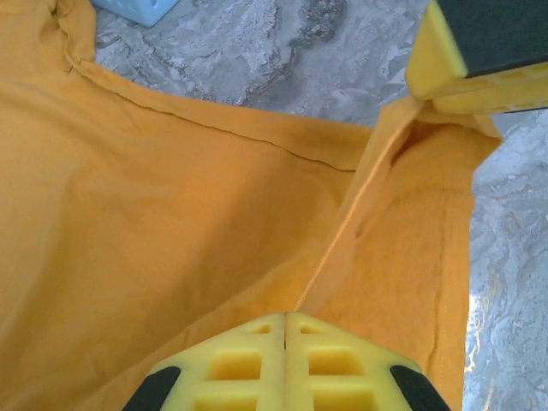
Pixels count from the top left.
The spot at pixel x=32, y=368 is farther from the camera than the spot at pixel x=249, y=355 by 13.7 cm.
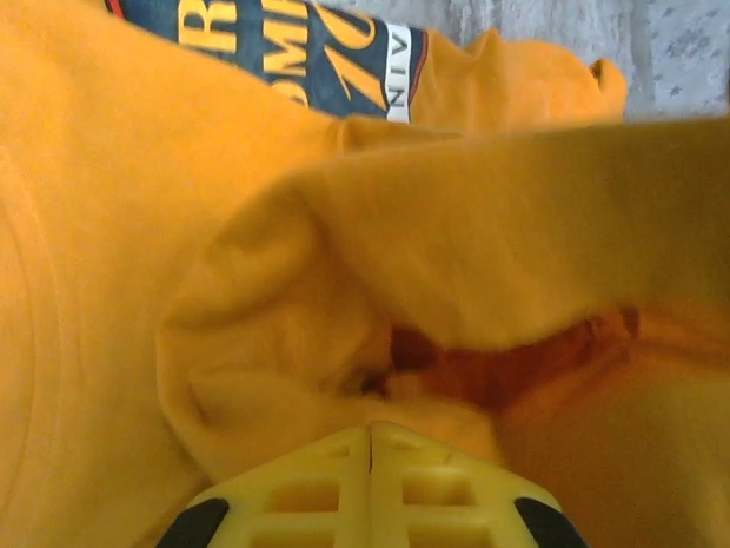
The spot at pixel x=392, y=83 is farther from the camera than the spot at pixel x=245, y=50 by 5.9 cm.
